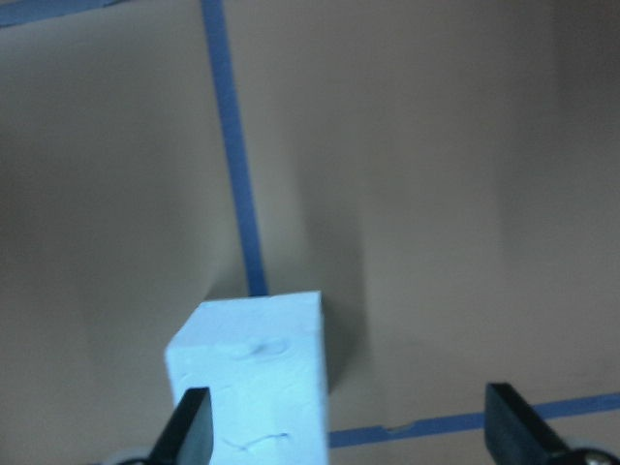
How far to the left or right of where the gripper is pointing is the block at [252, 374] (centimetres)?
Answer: Left: 3.5 cm
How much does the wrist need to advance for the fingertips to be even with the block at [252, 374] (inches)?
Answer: 0.5 in
